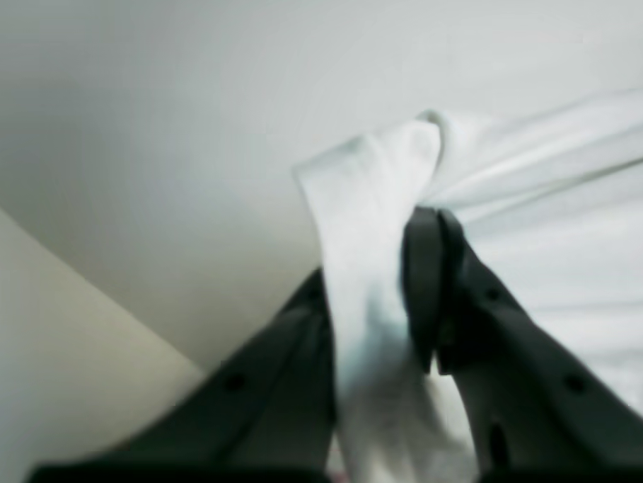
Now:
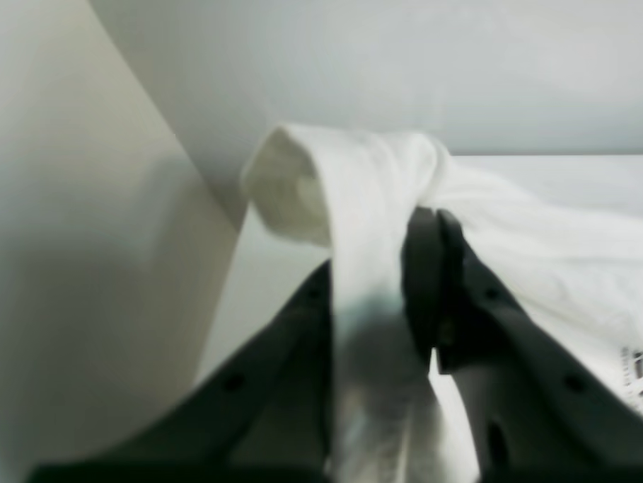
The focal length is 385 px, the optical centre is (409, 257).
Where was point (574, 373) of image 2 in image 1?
on the gripper
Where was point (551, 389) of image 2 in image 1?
on the gripper
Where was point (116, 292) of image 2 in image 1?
hidden
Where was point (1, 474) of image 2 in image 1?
out of view
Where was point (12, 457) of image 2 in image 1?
out of view
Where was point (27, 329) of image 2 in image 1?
out of view
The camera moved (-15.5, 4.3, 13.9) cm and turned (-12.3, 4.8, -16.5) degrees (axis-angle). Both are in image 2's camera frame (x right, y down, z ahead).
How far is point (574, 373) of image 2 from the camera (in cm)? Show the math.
Same point in image 1: it moves with the camera, so can't triangulate
Depth by eye ≈ 6.5 cm
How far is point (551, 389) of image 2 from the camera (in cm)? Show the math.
Same point in image 1: it moves with the camera, so can't triangulate
Depth by eye ≈ 6.1 cm
